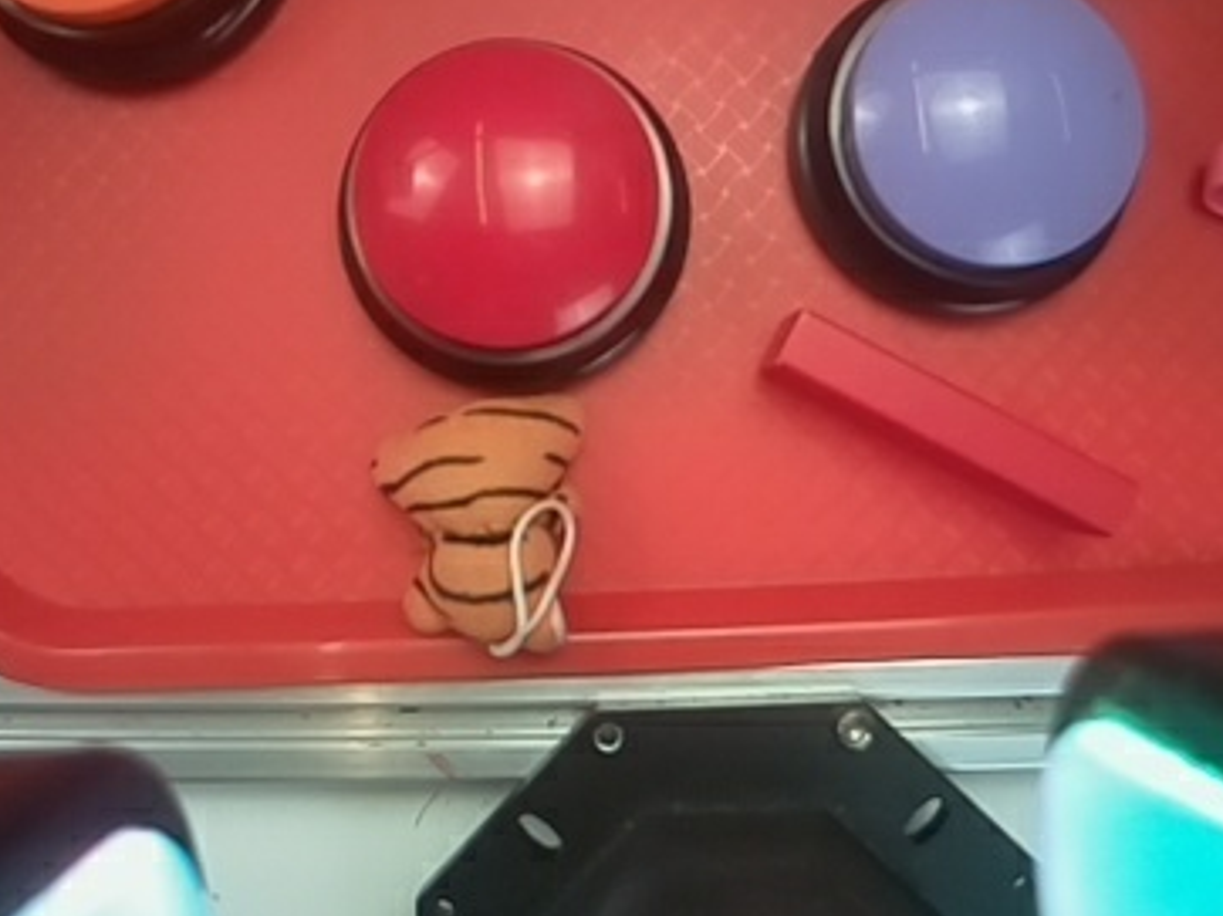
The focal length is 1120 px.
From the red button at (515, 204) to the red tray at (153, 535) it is 13.2 cm.
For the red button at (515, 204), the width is 7.7 cm.
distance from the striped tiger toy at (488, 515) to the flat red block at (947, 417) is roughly 11.0 cm
